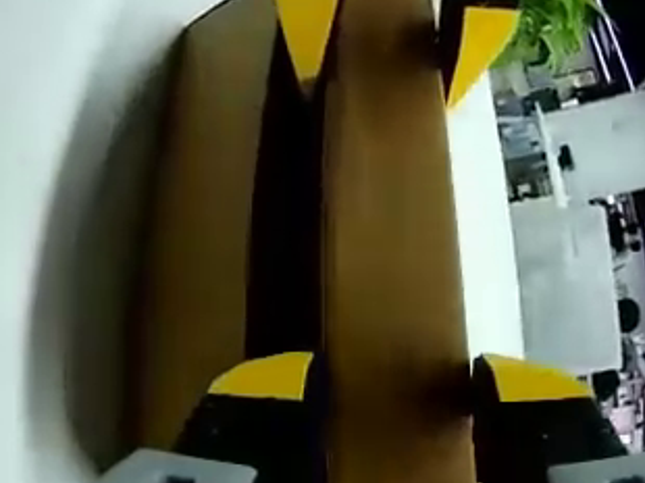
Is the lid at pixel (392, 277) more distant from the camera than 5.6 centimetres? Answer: Yes
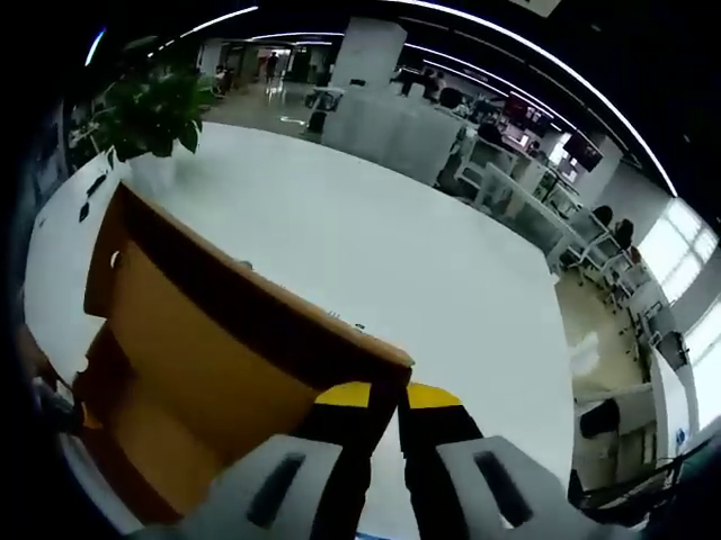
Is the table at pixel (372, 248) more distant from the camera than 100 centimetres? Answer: No
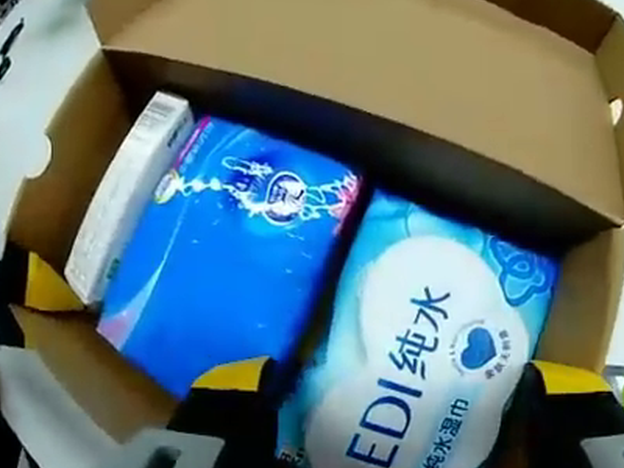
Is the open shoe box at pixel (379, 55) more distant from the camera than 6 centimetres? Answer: Yes
